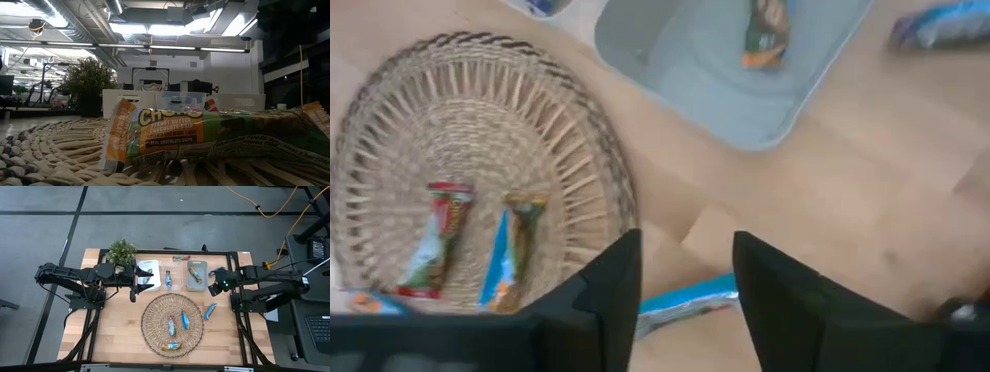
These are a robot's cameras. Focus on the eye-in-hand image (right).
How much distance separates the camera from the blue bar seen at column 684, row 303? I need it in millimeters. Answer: Around 250 millimeters
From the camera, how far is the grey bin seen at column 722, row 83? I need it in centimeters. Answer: Around 26 centimeters
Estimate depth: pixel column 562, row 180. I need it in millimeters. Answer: Around 306 millimeters
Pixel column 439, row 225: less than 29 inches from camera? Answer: Yes
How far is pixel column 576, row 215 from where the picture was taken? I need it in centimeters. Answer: Around 30 centimeters
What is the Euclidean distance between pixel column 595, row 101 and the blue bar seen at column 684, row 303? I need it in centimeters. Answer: Around 19 centimeters
